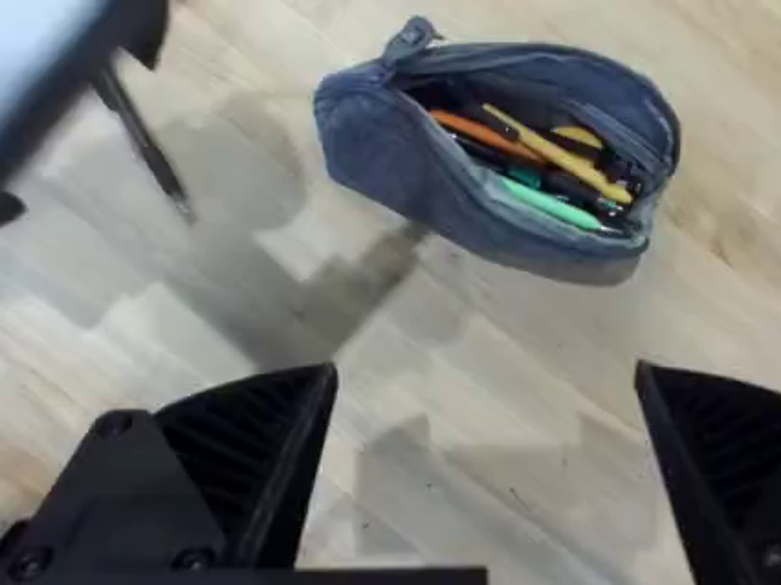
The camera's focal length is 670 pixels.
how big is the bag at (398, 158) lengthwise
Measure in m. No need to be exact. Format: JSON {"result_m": 0.23}
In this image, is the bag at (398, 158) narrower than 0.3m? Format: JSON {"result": true}
